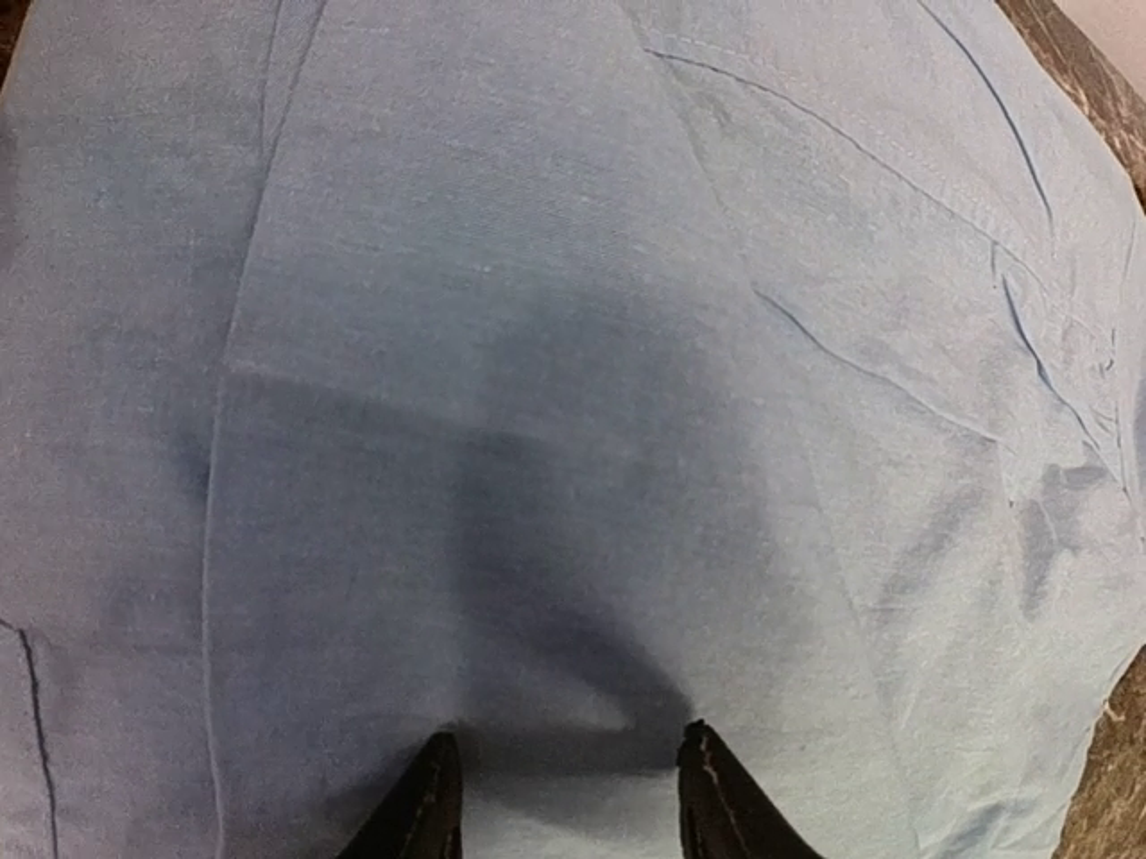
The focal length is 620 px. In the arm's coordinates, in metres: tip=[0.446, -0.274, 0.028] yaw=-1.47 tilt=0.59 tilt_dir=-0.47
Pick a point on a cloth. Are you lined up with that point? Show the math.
Cloth: at (563, 380)
Spot straight below the gripper: (572, 756)
Gap right in the picture: about -0.002 m
Gap up in the picture: about 0.061 m
Picture right, in the arm's axes = (cos(yaw), sin(yaw)) = (cos(-1.47), sin(-1.47)) = (0.101, -0.995)
Picture up, in the arm's axes = (-sin(yaw), cos(yaw)) = (0.995, 0.101)
Move = gap right * picture right + gap up * picture up = -0.002 * (0.101, -0.995) + 0.061 * (0.995, 0.101) = (0.060, 0.008) m
New position = tip + move = (0.446, -0.274) + (0.060, 0.008) = (0.506, -0.266) m
Length of the move = sqrt(0.060^2 + 0.008^2) = 0.061 m
Lined up (within 0.02 m)? 0.061 >= 0.02, so no
